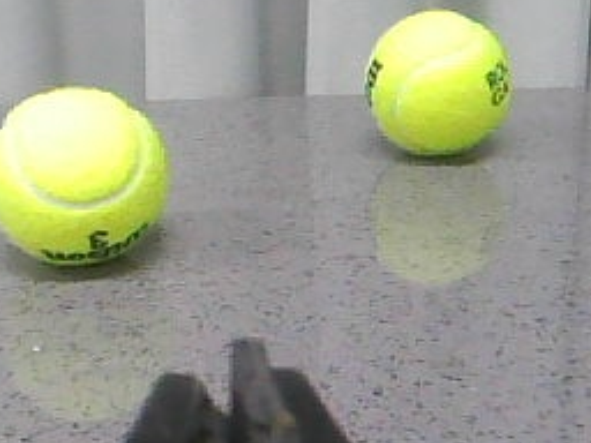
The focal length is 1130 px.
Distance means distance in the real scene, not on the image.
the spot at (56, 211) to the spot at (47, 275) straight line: 3.3 cm
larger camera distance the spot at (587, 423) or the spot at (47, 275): The spot at (47, 275)
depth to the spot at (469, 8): 67.6 cm
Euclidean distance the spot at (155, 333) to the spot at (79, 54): 34.8 cm
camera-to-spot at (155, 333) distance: 37.9 cm
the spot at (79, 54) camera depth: 68.5 cm
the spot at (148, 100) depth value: 67.9 cm
